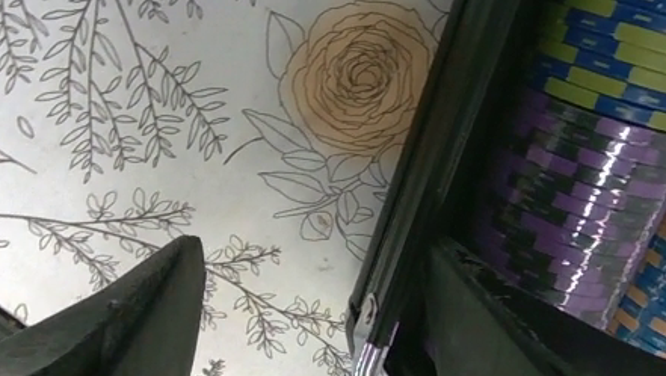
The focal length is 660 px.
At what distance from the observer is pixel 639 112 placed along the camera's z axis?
0.396ft

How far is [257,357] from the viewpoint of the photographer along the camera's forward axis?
19.1 cm

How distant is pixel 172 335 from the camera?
0.119m

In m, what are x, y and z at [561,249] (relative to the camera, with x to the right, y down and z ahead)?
(0.045, 0.012, 0.132)

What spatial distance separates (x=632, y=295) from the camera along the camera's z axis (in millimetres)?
154

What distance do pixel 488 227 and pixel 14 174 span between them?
115 millimetres

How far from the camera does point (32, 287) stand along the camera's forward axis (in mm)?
173

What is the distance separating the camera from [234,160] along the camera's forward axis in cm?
16.5

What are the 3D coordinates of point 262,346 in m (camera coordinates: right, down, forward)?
(-0.021, 0.046, 0.190)

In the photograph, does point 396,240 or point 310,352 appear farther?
point 310,352

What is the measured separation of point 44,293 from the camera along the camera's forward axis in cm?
17.5

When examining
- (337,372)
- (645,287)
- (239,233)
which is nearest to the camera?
(645,287)

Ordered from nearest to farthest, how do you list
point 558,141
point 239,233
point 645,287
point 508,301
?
1. point 508,301
2. point 558,141
3. point 645,287
4. point 239,233

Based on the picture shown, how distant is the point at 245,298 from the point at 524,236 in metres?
0.082

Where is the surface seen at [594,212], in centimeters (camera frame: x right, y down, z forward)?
(5.1, 0.5, 12.8)

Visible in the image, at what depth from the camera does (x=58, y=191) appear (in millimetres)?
163

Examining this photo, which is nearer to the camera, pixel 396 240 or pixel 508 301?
pixel 508 301

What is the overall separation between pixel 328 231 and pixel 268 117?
1.43 inches

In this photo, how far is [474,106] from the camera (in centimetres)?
12.9

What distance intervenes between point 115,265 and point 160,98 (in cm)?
4.8

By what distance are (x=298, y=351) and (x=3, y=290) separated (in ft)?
0.272

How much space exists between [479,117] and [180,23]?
7.1cm

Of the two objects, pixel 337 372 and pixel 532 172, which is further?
pixel 337 372
